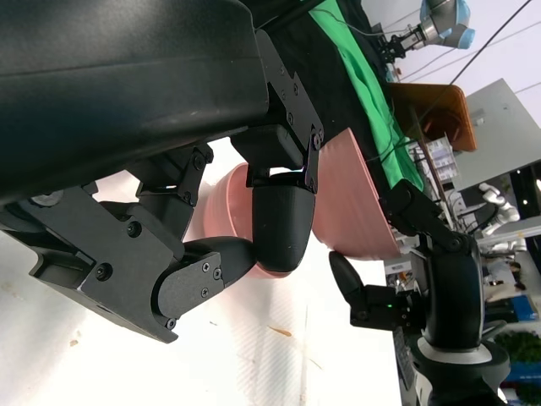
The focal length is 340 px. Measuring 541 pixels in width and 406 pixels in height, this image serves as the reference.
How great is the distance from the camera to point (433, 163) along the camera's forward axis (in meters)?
1.029

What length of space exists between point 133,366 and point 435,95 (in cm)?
114.2

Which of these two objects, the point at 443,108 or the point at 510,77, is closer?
the point at 443,108

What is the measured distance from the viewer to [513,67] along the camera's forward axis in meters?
1.744

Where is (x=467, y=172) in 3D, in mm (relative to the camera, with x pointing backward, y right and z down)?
(-1378, 798, -125)

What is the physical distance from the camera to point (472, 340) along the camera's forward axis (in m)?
0.235

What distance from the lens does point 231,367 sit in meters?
0.295

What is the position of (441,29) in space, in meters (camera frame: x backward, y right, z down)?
(-1.107, 0.556, -0.581)

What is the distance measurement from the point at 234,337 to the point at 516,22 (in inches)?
80.38

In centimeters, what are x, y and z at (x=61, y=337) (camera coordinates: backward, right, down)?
(-19.4, -12.5, 7.9)

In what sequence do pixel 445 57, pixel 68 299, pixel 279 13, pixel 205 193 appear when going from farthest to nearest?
pixel 445 57 → pixel 279 13 → pixel 205 193 → pixel 68 299

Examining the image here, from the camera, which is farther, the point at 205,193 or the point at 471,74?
the point at 471,74

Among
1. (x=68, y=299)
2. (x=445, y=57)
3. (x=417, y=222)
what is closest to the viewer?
(x=68, y=299)

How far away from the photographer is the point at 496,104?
1436mm

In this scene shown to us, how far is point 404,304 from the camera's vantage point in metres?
0.282

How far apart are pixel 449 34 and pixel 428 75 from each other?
0.562 metres

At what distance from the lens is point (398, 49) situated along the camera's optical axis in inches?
48.11

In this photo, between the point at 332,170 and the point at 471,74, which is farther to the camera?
the point at 471,74

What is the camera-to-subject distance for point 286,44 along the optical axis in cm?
74.3

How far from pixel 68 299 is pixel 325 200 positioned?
198mm

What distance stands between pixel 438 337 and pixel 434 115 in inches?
40.31

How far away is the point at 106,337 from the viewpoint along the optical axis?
0.215 m

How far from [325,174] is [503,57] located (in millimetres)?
1979
